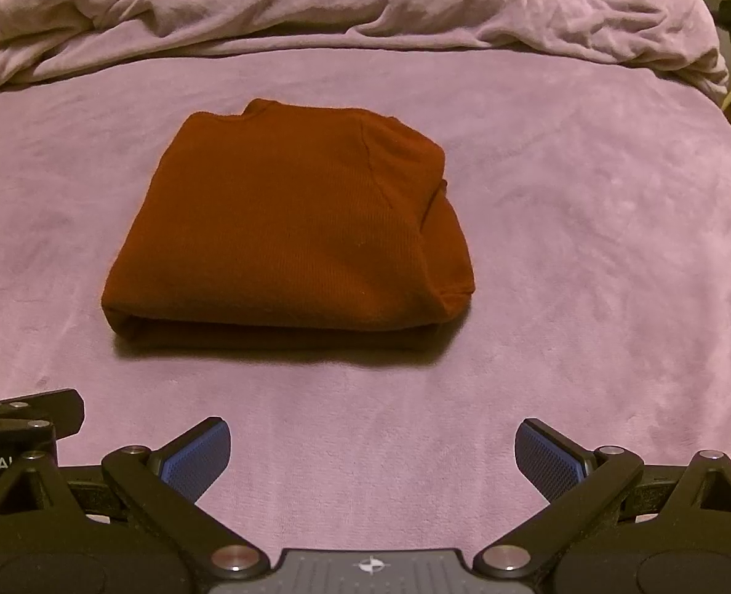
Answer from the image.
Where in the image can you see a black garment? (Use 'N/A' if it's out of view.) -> N/A
Point to the garment. (Use 'N/A' if it's out of view.) -> 291,220
